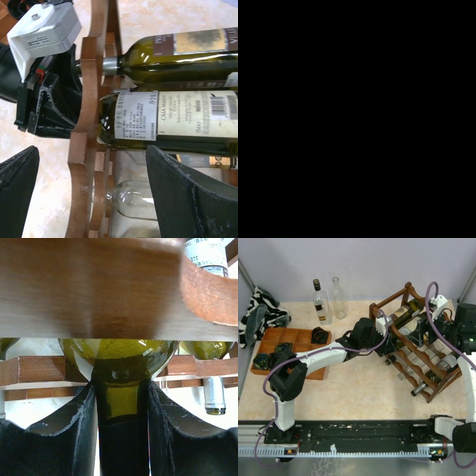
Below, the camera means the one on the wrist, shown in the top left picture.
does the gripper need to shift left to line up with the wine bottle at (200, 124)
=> No
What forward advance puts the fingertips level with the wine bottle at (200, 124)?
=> Around 6.0 cm forward.
